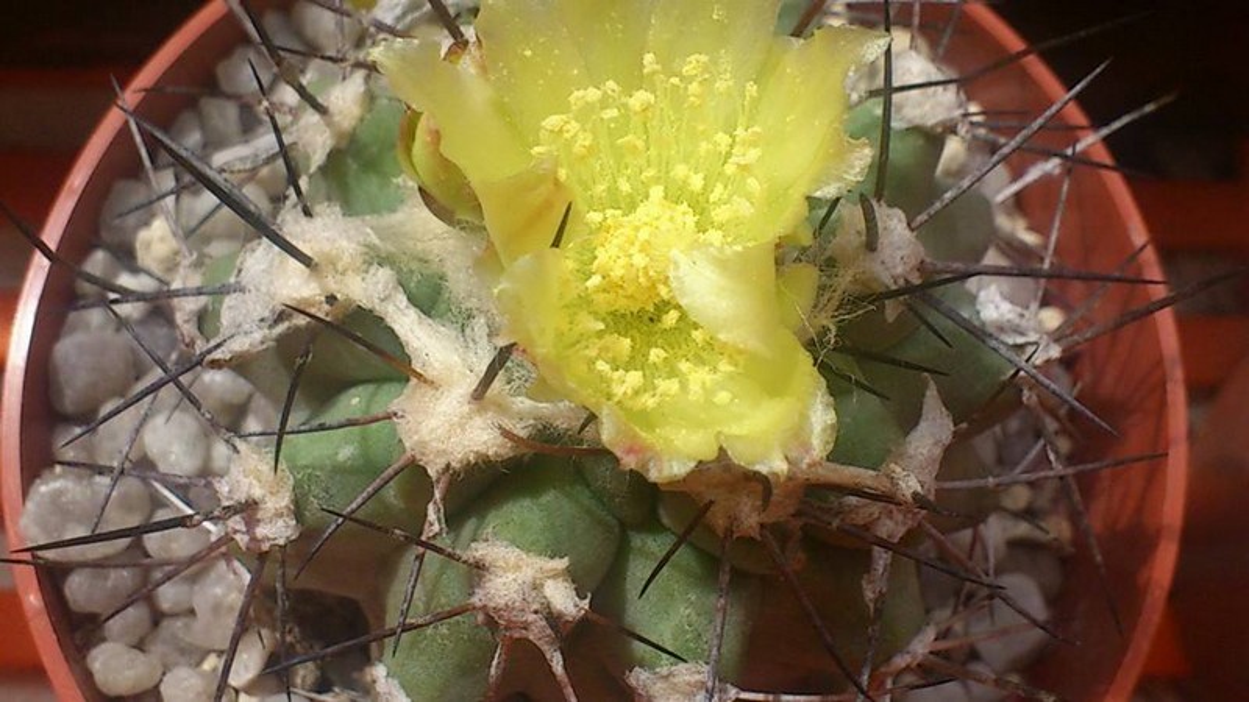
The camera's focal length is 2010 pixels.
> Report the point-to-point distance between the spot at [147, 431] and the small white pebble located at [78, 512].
8 millimetres
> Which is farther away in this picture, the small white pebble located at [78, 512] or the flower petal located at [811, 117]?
The small white pebble
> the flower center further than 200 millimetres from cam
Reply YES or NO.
NO
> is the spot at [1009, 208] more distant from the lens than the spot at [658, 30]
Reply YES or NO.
YES
